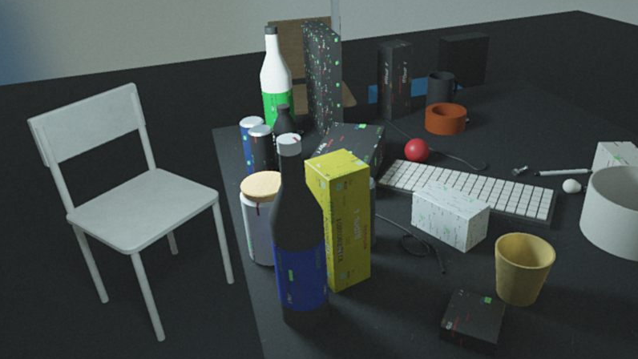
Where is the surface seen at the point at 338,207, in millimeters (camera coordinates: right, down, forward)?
(29, 41, 715)

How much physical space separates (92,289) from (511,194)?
1.890 meters

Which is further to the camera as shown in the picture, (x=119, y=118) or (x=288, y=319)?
(x=119, y=118)

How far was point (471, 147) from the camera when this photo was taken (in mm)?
1203

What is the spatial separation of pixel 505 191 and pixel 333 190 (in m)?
0.469

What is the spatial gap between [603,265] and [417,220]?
32.1 cm

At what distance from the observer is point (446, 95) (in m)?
1.337

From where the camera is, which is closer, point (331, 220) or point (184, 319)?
point (331, 220)

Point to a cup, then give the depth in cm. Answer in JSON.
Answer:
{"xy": [519, 278], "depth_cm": 70.7}

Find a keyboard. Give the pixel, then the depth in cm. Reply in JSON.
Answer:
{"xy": [482, 187], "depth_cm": 101.6}

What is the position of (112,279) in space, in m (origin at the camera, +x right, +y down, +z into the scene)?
(-0.939, 0.454, 2.220)

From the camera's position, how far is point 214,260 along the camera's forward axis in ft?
7.530

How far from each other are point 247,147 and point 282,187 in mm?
485

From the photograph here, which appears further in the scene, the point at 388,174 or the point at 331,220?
the point at 388,174

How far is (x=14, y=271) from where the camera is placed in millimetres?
2312

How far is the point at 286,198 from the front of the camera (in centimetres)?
63.2

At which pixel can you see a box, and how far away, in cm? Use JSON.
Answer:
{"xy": [450, 215], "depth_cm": 85.2}

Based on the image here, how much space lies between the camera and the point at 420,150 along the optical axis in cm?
111.7

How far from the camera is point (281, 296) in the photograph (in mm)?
715

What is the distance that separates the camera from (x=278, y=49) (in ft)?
3.816
